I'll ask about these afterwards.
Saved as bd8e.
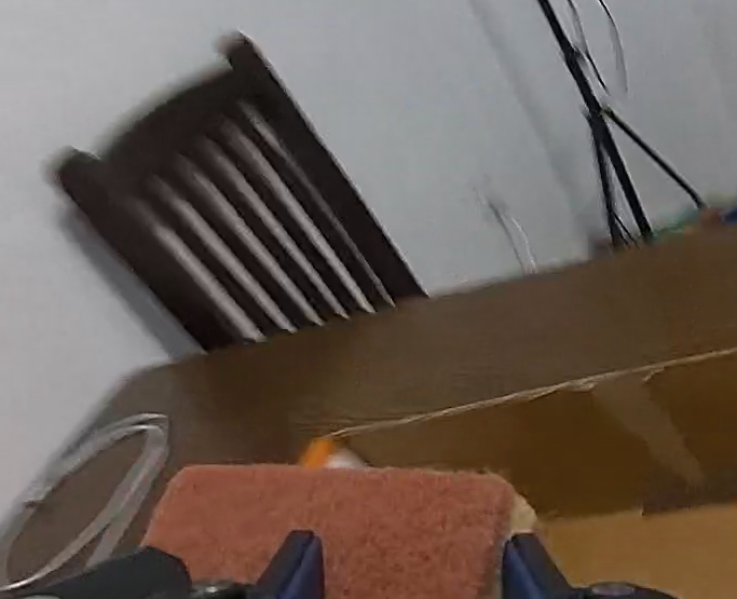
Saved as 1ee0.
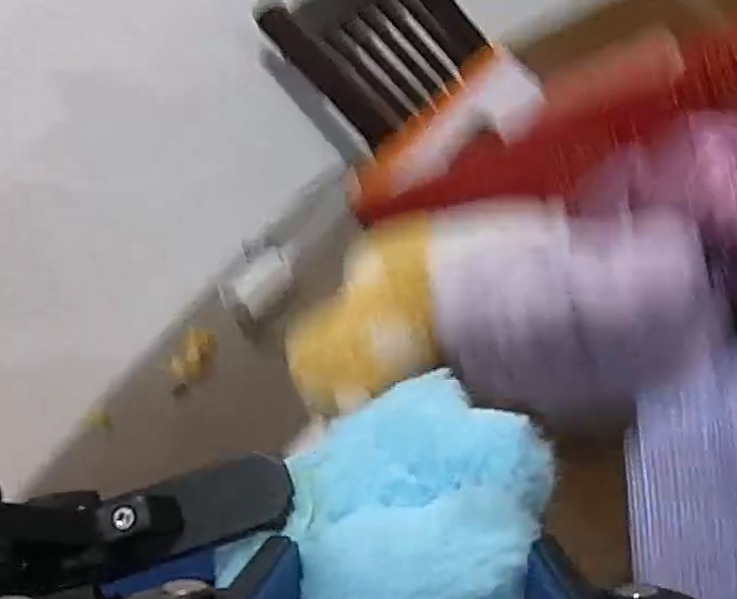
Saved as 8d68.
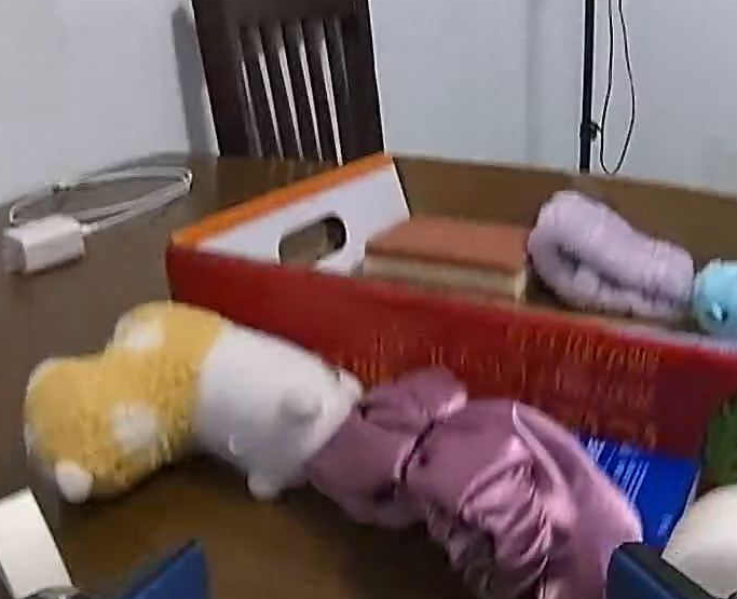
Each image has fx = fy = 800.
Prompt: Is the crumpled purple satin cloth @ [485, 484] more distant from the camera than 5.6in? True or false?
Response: True.

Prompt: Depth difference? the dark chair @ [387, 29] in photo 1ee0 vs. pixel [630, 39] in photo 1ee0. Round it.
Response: Approximately 26in.

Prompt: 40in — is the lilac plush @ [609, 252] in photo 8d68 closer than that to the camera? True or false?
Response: True.

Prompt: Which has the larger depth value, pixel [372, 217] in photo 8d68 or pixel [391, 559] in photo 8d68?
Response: Pixel [372, 217] in photo 8d68.

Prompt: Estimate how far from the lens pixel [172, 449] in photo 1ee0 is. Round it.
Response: Approximately 21in.

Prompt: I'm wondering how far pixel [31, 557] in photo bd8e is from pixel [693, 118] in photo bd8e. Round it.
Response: Approximately 65in.

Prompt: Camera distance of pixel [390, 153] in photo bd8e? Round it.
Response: Approximately 54in.

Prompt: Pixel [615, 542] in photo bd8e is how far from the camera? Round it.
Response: Approximately 12in.

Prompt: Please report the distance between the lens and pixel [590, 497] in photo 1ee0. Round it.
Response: Approximately 9in.

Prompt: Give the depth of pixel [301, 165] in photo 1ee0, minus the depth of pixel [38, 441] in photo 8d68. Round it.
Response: 31in.

